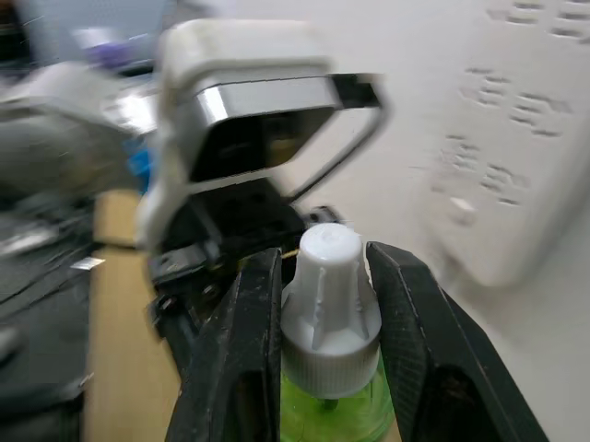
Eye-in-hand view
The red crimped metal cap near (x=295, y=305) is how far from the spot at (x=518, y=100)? Not in the image.
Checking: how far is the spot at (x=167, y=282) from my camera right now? Roughly 136 mm.
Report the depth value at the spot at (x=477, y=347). Roughly 61 mm.
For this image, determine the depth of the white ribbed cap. Roughly 79 mm.
